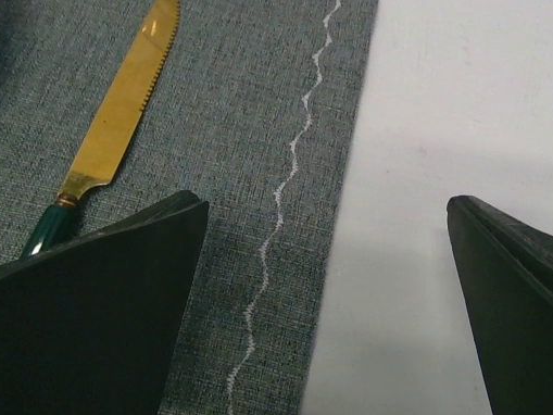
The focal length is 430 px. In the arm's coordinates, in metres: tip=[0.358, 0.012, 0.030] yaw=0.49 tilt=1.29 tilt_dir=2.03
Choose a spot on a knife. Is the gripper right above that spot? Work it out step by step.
Knife: at (112, 128)
Going straight down, the gripper lands at: (319, 220)
Gap right in the image ≈ -0.085 m
Gap up in the image ≈ 0.034 m
Image right, in the arm's axes = (cos(yaw), sin(yaw)) = (cos(0.49), sin(0.49)) = (0.882, 0.471)
Image up, in the arm's axes = (-sin(yaw), cos(yaw)) = (-0.471, 0.882)
Move = gap right × image right + gap up × image up = -0.085 × (0.882, 0.471) + 0.034 × (-0.471, 0.882) = (-0.091, -0.010) m
Target = tip + move = (0.358, 0.012) + (-0.091, -0.010) = (0.267, 0.002) m
Distance to move = √((-0.091)² + (-0.010)²) = 0.092 m
Lined up (within 0.02 m)? 0.092 ≥ 0.02, so no
